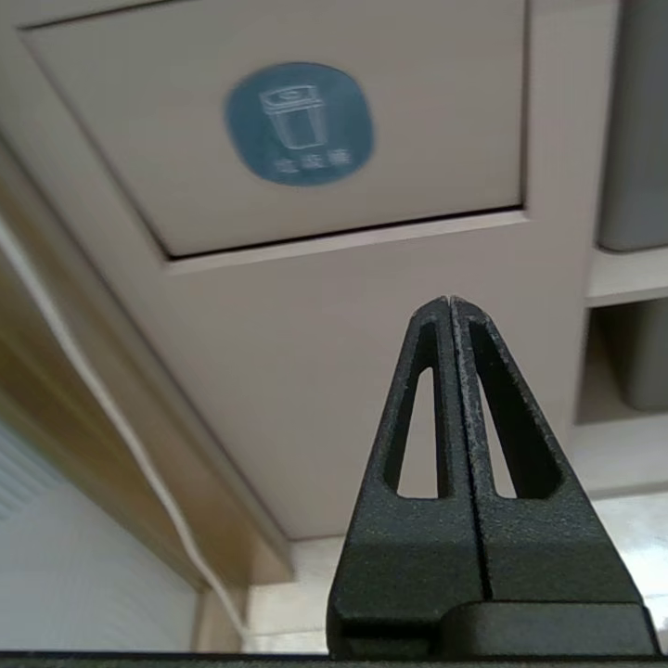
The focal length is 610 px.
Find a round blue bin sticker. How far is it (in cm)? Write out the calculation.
Position in the image: (299, 117)
Edge pixels: (232, 141), (368, 107)
Size in pixels = sqrt((368 - 232)**2 + (141 - 107)**2) = 140 px
Physical size ~ 9.6 cm
Distance from the camera = focal length * physical size / size in pixels = 610 * 9.6 / 140 = 41.8 cm
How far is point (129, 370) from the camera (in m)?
0.52
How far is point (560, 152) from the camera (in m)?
0.43
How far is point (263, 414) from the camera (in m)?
0.65
